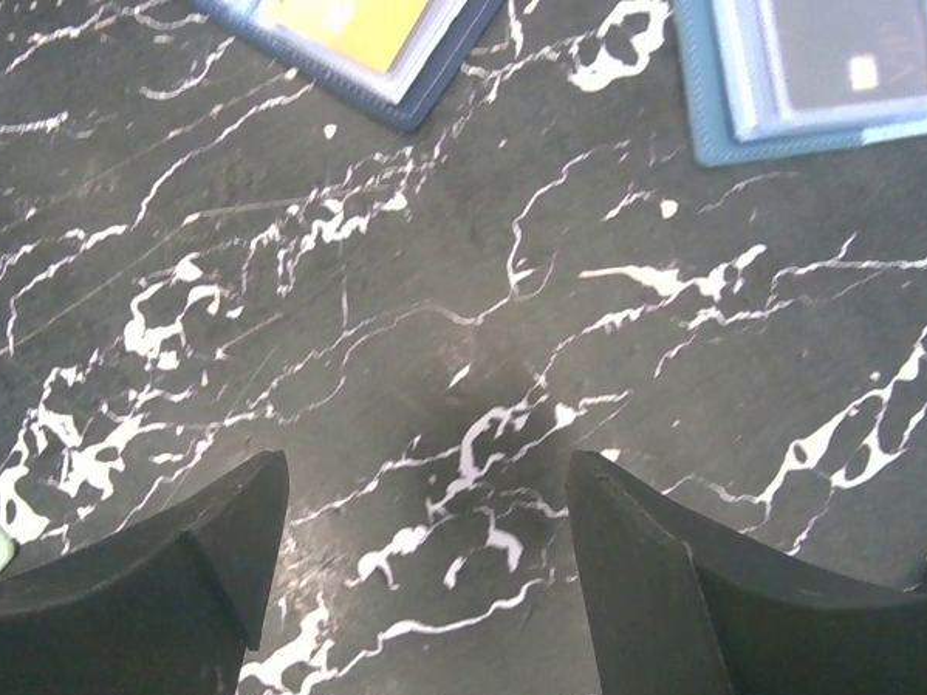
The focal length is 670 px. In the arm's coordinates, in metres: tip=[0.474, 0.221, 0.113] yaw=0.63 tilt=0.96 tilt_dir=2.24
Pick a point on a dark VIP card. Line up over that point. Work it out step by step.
Dark VIP card: at (850, 45)
Going straight down, the gripper lands at: (439, 453)
Offset right in the picture ≈ 0.139 m
Offset up in the picture ≈ 0.136 m
Picture right, in the arm's axes = (cos(yaw), sin(yaw)) = (cos(0.63), sin(0.63)) = (0.808, 0.589)
Picture up, in the arm's axes = (-sin(yaw), cos(yaw)) = (-0.589, 0.808)
Move = offset right × picture right + offset up × picture up = 0.139 × (0.808, 0.589) + 0.136 × (-0.589, 0.808) = (0.032, 0.192) m
Goal = tip + move = (0.474, 0.221) + (0.032, 0.192) = (0.506, 0.413) m
Length of the move = √(0.032² + 0.192²) = 0.195 m
Lined up to begin with (within 0.02 m)? 0.195 ≥ 0.02, so no
